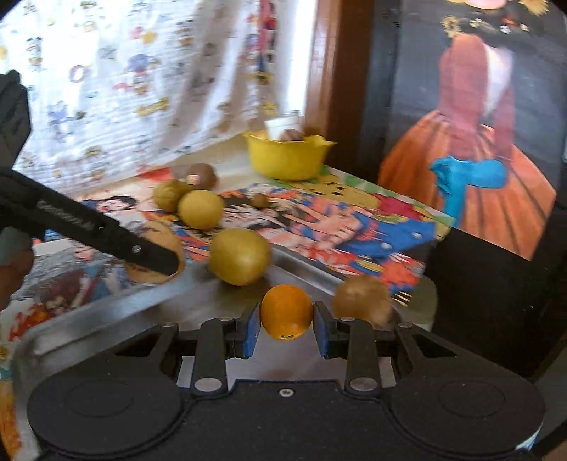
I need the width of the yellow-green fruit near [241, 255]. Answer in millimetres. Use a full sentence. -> Measured across, the yellow-green fruit near [241, 255] comes to 57 millimetres.
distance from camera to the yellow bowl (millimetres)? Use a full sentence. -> Measured from the camera, the yellow bowl is 540 millimetres away.
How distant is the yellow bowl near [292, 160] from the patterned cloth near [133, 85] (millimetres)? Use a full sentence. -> The patterned cloth near [133, 85] and the yellow bowl near [292, 160] sit about 360 millimetres from each other.
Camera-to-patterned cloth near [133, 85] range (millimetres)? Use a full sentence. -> The patterned cloth near [133, 85] is at a depth of 353 millimetres.
